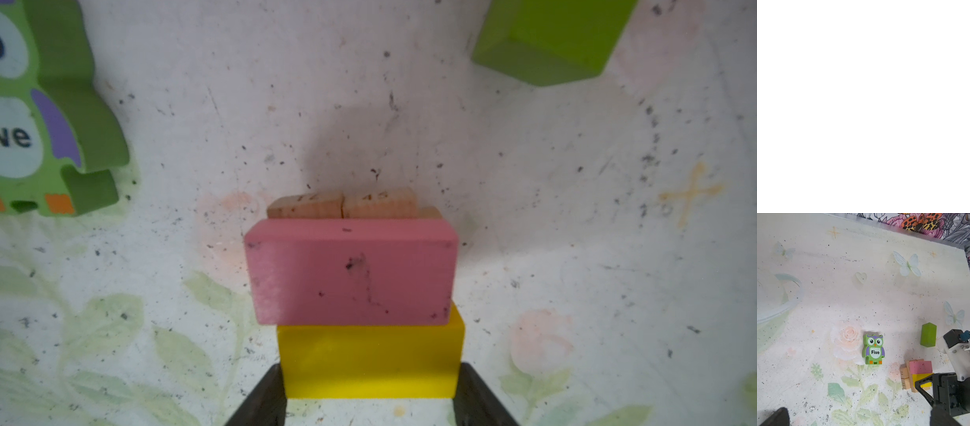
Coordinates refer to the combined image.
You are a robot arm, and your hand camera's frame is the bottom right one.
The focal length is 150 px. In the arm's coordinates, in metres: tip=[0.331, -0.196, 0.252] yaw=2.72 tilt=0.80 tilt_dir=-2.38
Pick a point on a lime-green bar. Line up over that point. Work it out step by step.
Lime-green bar: at (927, 335)
Going straight down, the gripper lands at: (817, 388)
Error right in the picture: about 0.295 m
Error up in the picture: about 0.127 m
Picture right, in the arm's axes = (cos(yaw), sin(yaw)) = (cos(2.72), sin(2.72)) = (-0.912, 0.409)
Picture up, in the arm's axes = (-sin(yaw), cos(yaw)) = (-0.409, -0.912)
Move = error right * picture right + error up * picture up = 0.295 * (-0.912, 0.409) + 0.127 * (-0.409, -0.912) = (-0.321, 0.005) m
Target = tip + move = (0.331, -0.196) + (-0.321, 0.005) = (0.010, -0.191) m
Distance to move = sqrt((-0.321)^2 + 0.005^2) = 0.321 m
Lined up to begin with (within 0.02 m)? 0.321 >= 0.02, so no
